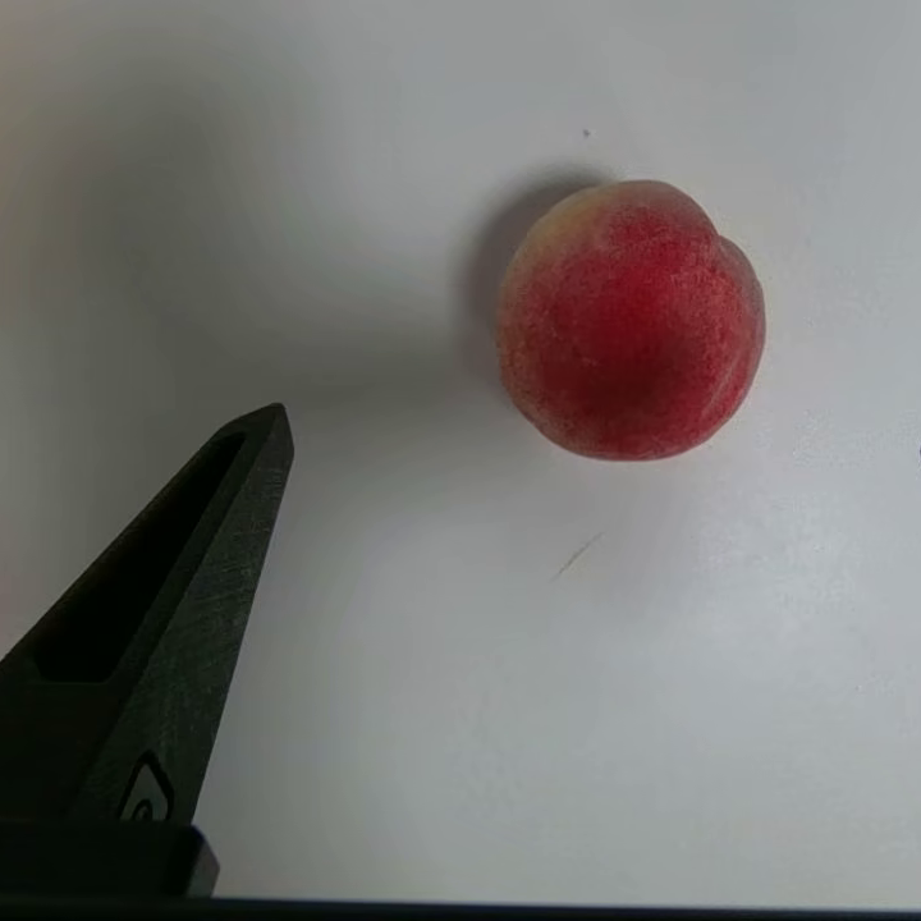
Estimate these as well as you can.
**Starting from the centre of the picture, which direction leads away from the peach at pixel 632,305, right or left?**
left

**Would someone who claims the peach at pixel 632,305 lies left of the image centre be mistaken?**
yes

